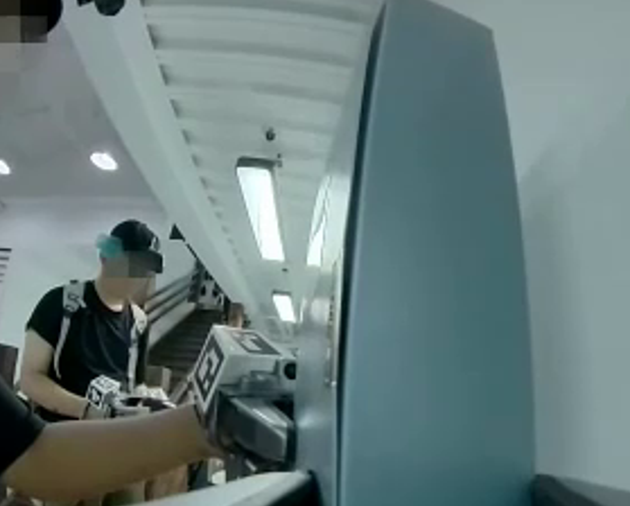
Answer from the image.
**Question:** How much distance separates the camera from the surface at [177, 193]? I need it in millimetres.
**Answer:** 2476 mm, roughly.

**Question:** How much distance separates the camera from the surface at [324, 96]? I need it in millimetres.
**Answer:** 1837 mm, roughly.

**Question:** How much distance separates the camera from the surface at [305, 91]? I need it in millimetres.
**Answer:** 1828 mm, roughly.

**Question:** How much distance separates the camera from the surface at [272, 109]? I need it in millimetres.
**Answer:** 1981 mm, roughly.

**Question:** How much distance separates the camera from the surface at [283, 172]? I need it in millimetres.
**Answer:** 2478 mm, roughly.

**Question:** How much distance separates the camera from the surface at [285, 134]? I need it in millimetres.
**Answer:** 2144 mm, roughly.

